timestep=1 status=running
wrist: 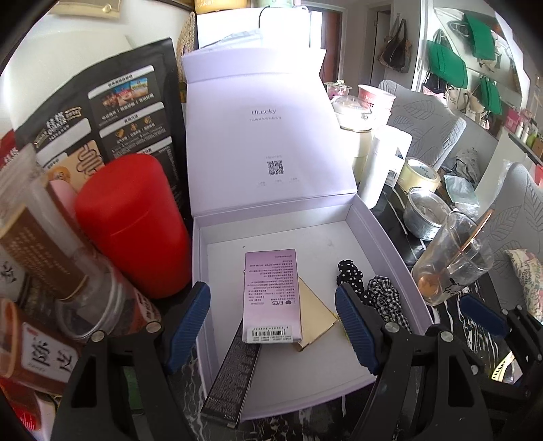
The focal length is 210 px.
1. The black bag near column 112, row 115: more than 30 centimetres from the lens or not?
No
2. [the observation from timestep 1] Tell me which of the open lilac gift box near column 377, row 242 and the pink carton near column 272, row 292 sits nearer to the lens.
The pink carton
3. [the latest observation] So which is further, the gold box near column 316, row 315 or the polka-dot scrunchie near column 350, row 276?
The polka-dot scrunchie
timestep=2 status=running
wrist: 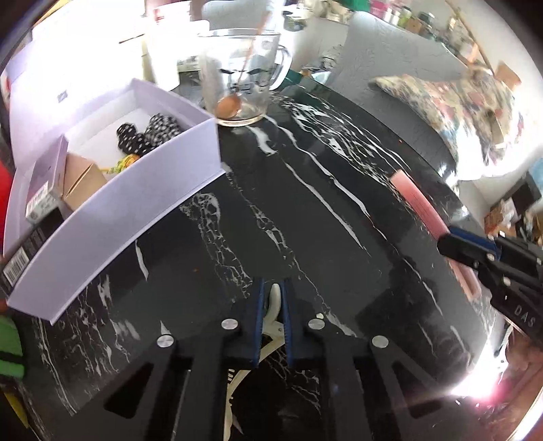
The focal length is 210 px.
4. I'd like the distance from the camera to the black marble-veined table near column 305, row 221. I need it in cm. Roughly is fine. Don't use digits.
Sixteen centimetres
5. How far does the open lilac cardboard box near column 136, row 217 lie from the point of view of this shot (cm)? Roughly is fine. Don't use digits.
Thirteen centimetres
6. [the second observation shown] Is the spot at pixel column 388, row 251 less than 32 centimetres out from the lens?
Yes
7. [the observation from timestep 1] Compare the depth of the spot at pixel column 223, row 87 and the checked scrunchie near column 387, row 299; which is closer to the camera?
The checked scrunchie near column 387, row 299
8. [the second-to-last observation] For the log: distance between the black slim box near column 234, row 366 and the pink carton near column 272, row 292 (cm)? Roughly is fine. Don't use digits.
Seven centimetres
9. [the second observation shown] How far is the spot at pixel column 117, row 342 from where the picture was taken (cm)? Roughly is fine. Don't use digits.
Ten centimetres
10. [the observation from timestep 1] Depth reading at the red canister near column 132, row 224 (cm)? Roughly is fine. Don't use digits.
Fourteen centimetres
